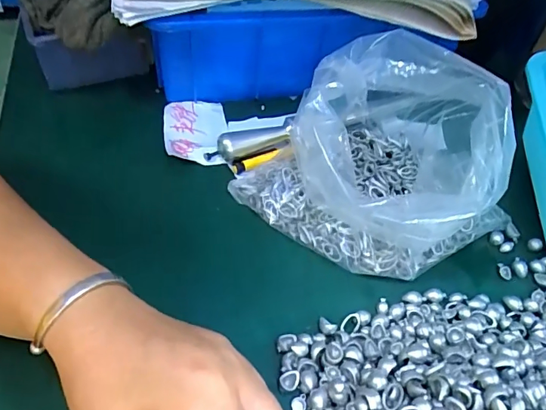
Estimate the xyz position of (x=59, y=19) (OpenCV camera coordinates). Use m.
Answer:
(-0.182, -0.158, 0.396)

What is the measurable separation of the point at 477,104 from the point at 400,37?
2.81 inches

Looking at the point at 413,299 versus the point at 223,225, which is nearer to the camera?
the point at 413,299

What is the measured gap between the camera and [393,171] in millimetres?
339

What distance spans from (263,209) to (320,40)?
167 millimetres

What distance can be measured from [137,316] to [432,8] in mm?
298

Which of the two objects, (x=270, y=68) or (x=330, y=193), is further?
(x=270, y=68)

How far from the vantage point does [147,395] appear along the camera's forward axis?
193 mm

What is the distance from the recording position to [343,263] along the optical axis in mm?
314

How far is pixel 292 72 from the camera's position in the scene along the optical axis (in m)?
0.459

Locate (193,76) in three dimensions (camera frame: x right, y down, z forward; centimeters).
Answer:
(-7.5, -12.1, 43.9)

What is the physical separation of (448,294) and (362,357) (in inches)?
3.33

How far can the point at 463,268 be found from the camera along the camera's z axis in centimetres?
32.9

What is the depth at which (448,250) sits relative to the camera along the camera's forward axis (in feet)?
1.055

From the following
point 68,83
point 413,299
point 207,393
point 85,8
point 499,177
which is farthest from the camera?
point 68,83

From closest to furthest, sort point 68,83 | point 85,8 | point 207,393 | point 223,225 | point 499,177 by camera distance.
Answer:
point 207,393 < point 499,177 < point 223,225 < point 85,8 < point 68,83

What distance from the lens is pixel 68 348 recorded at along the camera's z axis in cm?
20.7

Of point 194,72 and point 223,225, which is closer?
point 223,225

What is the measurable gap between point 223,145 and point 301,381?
0.184 m

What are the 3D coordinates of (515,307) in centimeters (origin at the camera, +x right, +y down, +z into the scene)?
(15.8, 6.7, 30.2)

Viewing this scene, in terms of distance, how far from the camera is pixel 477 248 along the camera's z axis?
33.8 centimetres

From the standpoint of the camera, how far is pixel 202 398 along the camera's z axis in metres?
0.192
